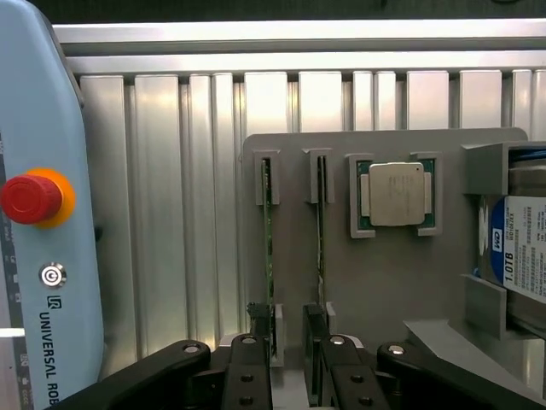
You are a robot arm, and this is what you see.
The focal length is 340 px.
depth at the grey holder at <384, 290>	25 cm.
depth at the silver processor at <397, 195>	23 cm.
depth at the point at <518, 222>	20 cm.
depth at the slatted metal table at <171, 214>	25 cm.
depth at the teach pendant at <42, 214>	19 cm.
depth at the blue-labelled hard drive at <520, 247>	20 cm.
